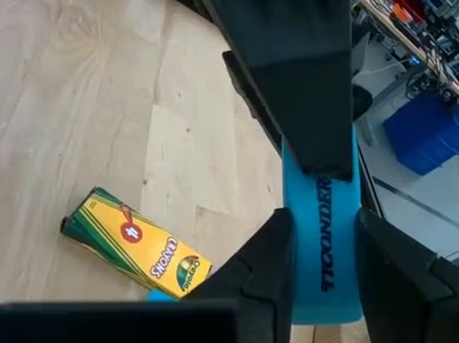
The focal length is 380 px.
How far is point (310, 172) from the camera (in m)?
0.100
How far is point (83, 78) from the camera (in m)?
0.309
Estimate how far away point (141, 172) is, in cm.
29.6
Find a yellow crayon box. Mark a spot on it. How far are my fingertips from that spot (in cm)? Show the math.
Where the fingertips would meet: at (322, 224), depth ~ 10.9 cm
Yellow crayon box: at (141, 250), depth ~ 24.4 cm
Forward = object depth - fingertip depth = 24.4 - 10.9 = 13.5 cm
Right of the fingertips ~ -10.3 cm
Down from the fingertips ~ 4.0 cm
Distance = sqrt(forward**2 + right**2 + down**2) = sqrt(13.5**2 + (-10.3)**2 + 4.0**2) = 17.4 cm
